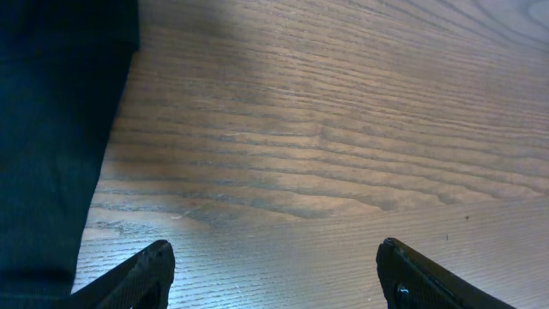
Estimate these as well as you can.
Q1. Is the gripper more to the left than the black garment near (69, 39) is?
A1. no

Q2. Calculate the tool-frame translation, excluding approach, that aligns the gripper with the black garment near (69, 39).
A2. You'd move 12.5 cm left and 6.2 cm up.

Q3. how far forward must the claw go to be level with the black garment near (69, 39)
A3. Still 11.1 cm.

